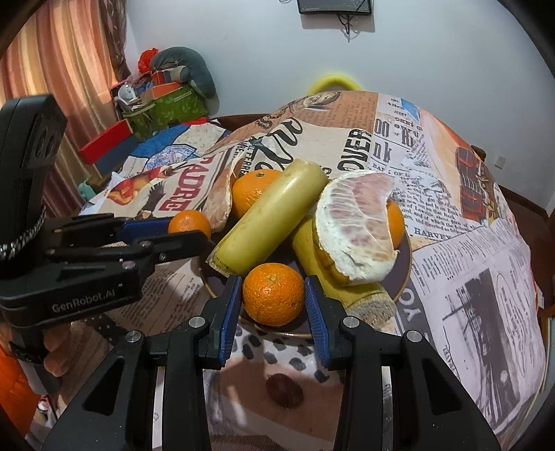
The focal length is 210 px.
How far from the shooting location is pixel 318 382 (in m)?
0.12

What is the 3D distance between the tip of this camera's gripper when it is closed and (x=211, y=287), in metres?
0.05

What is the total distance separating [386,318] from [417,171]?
27.8 centimetres

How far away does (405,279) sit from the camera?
5.45 inches

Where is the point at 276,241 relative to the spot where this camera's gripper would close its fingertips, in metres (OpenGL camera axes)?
(0.003, 0.028, -0.027)

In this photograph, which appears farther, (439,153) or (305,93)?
(305,93)

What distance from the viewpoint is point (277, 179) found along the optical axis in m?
0.16

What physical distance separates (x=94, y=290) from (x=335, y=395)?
148 millimetres

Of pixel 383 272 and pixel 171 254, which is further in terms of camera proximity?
pixel 171 254

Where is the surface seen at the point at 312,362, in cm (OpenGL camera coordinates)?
(2.8, -9.1, -12.6)

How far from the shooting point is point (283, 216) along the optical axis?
153 mm

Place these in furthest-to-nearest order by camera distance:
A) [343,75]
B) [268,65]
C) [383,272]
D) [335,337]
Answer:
[268,65] → [343,75] → [383,272] → [335,337]

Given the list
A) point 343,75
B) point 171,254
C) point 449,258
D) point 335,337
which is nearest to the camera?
point 335,337

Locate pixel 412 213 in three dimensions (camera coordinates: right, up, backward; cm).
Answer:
(16.3, 1.9, -20.9)

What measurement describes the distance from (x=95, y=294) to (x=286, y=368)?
125 millimetres

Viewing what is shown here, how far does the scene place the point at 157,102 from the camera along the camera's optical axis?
42.39 inches

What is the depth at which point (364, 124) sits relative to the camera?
1.132 ft

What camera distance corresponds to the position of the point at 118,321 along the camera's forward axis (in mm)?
149

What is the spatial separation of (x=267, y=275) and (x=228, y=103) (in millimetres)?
1651

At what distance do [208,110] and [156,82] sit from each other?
51.4cm

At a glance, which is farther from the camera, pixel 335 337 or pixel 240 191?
pixel 240 191

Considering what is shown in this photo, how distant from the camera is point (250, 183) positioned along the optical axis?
19.4cm

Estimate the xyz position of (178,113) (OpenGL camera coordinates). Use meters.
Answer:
(-0.649, 0.812, -1.243)

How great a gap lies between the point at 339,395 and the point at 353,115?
444mm

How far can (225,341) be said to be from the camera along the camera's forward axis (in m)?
0.07

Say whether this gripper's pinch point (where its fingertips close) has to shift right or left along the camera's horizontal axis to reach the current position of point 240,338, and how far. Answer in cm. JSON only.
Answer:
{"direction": "left", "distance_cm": 2.5}

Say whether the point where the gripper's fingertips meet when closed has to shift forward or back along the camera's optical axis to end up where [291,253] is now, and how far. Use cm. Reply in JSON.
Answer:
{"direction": "forward", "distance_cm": 5.9}
